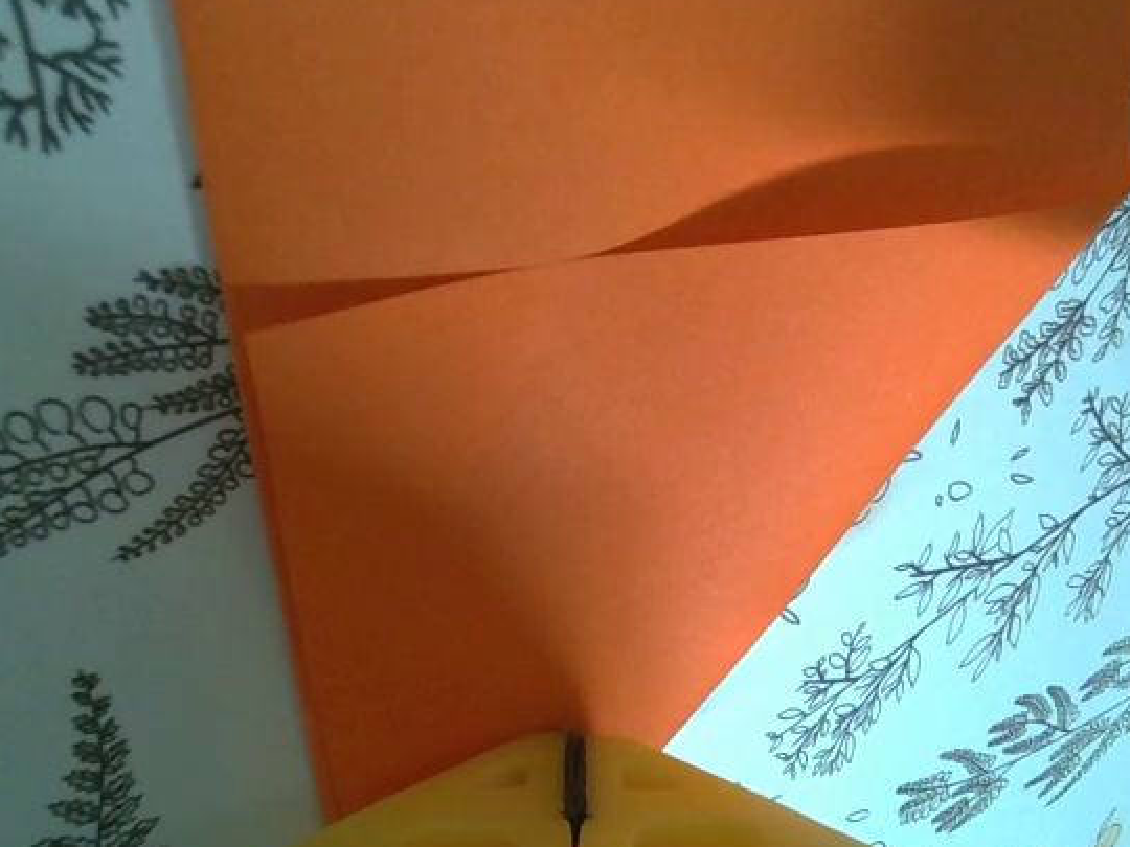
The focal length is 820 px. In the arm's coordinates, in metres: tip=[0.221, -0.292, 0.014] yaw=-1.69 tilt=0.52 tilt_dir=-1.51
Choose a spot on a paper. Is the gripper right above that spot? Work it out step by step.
Paper: at (614, 394)
Spot straight below the gripper: (566, 768)
Gap right in the picture ≈ 0.006 m
Gap up in the picture ≈ 0.045 m
Picture right, in the arm's axes = (cos(yaw), sin(yaw)) = (cos(-1.69), sin(-1.69)) = (-0.119, -0.993)
Picture up, in the arm's axes = (-sin(yaw), cos(yaw)) = (0.993, -0.119)
Move = gap right × picture right + gap up × picture up = 0.006 × (-0.119, -0.993) + 0.045 × (0.993, -0.119) = (0.044, -0.011) m
Goal = tip + move = (0.221, -0.292) + (0.044, -0.011) = (0.265, -0.303) m
Length of the move = √(0.044² + (-0.011)²) = 0.045 m
Lined up (within 0.02 m)? 0.045 ≥ 0.02, so no
